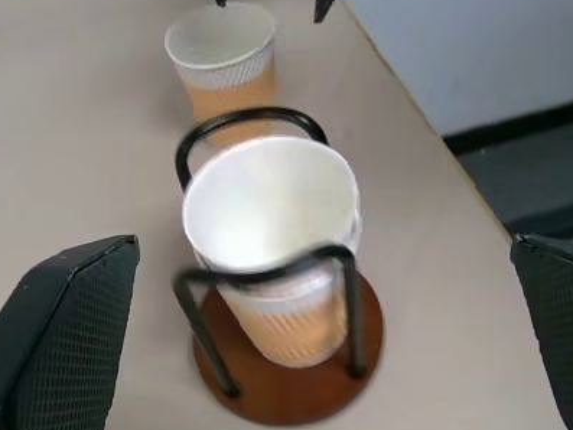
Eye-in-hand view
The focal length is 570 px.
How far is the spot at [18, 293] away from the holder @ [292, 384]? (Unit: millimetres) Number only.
227

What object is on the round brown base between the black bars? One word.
Cup

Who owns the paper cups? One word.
Unknown

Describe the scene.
Two white and tan paper cups are on a pale tabletop. The nearer cup is on a round brown base between black curved bars, and the other is behind it. Dark textured gripper fingers show at the left and right edges.

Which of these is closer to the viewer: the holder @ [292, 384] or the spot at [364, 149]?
holder @ [292, 384]

